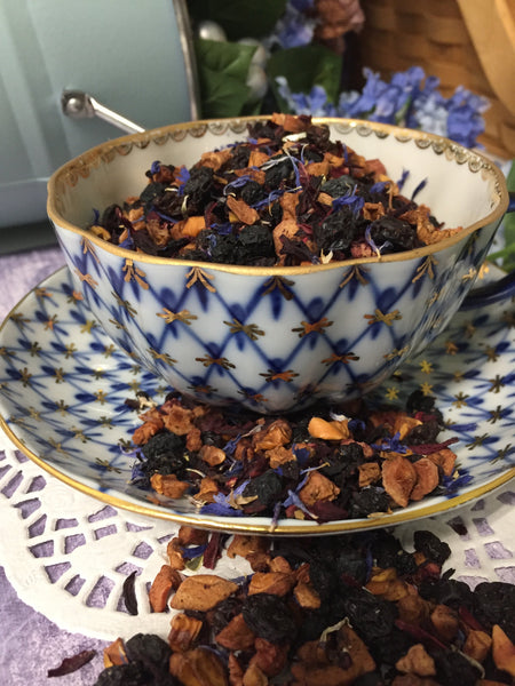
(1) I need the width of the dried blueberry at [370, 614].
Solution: It measures about 0.4 inches.
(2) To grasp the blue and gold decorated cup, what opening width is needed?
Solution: The blue and gold decorated cup: about 3.3 inches.
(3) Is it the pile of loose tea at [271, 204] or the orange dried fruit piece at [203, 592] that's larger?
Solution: The pile of loose tea, I'd say.
